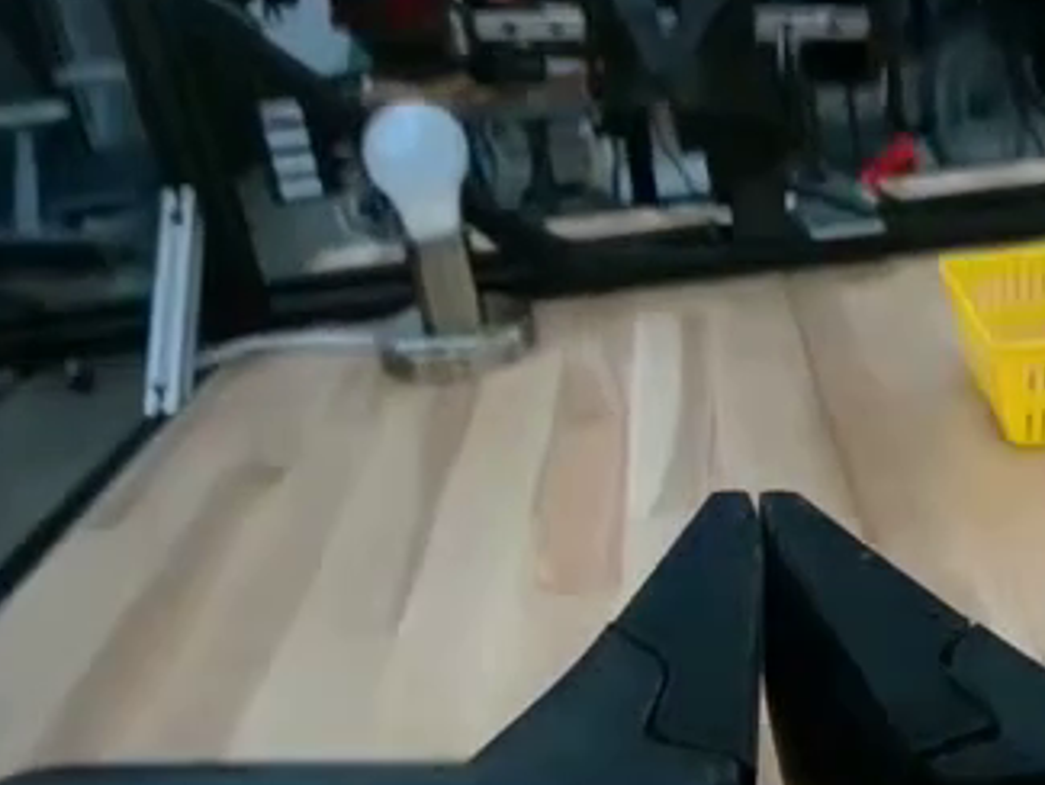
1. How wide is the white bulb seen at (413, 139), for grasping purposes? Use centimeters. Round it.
About 5 centimeters across.
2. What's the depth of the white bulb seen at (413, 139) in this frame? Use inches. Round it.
I'd estimate 23 inches.
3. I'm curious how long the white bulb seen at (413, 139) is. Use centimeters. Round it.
Around 8 centimeters long.
